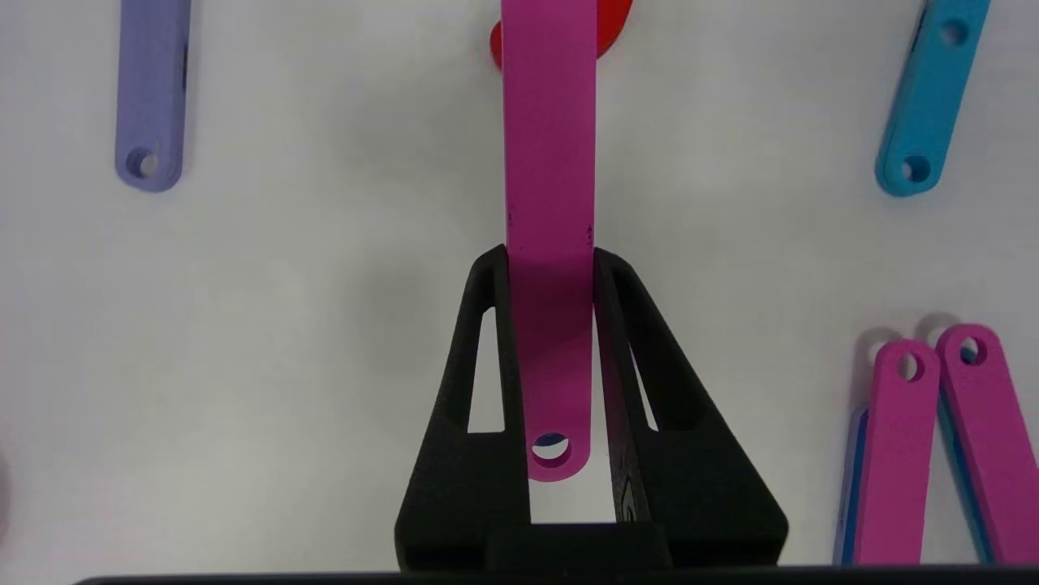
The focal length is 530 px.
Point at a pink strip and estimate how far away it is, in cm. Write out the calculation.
Pixel: (550, 162)
Edges: (507, 240), (594, 241)
Apparent size = √((594 − 507)² + (241 − 240)²) = 87 px
Real size ≈ 1.9 cm
Distance = focal length × real size / apparent size = 530 × 1.9 / 87 = 11.6 cm
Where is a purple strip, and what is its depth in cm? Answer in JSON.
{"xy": [153, 88], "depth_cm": 17.3}
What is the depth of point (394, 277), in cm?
17.9
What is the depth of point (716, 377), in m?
0.179
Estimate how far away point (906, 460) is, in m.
0.169
